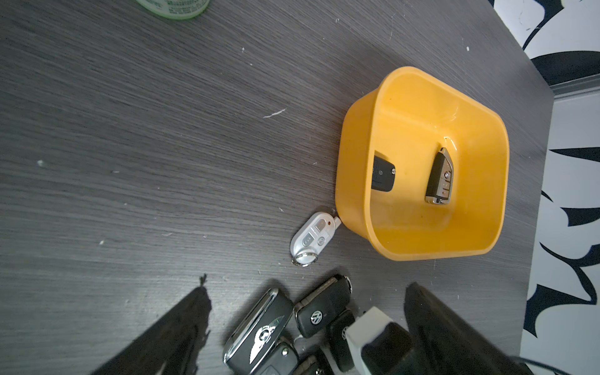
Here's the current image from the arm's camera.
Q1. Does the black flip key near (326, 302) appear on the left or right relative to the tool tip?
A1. Confirmed: right.

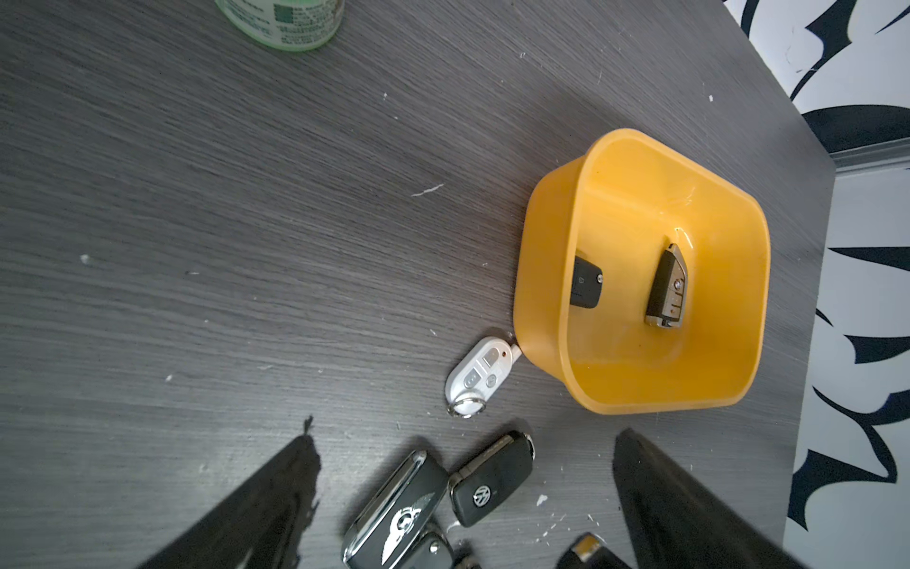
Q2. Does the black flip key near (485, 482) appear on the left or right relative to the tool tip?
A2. Confirmed: right.

